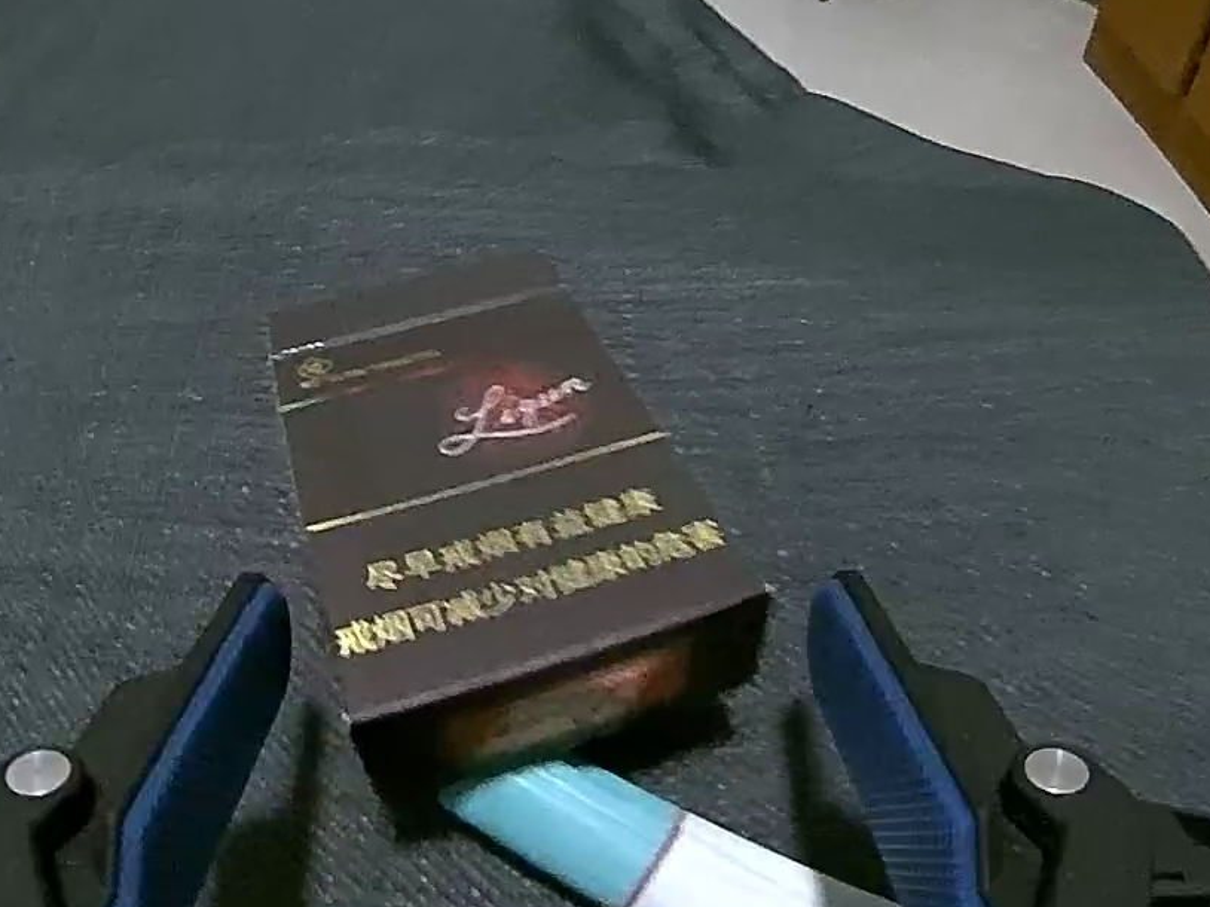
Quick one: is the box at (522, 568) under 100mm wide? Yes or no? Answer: yes
